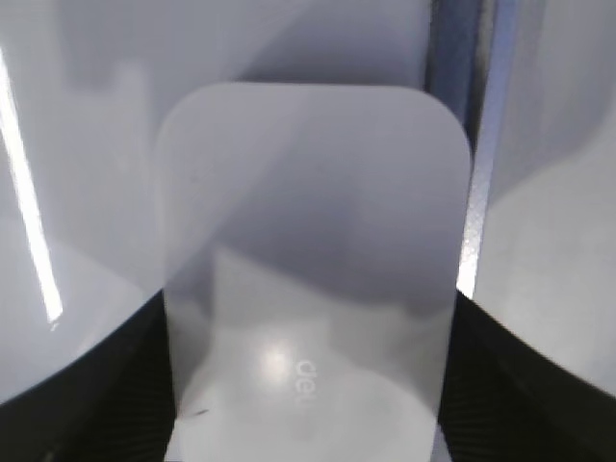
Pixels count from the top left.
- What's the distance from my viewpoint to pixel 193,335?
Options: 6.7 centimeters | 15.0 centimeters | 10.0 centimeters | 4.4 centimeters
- 10.0 centimeters
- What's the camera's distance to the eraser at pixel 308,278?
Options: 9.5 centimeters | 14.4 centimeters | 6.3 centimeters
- 9.5 centimeters
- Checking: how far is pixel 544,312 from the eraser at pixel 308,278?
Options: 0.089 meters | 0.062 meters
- 0.089 meters
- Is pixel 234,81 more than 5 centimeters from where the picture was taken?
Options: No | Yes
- Yes
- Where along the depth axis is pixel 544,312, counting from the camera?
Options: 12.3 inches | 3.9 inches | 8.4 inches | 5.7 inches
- 5.7 inches
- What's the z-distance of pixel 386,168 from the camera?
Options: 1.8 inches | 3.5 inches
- 3.5 inches
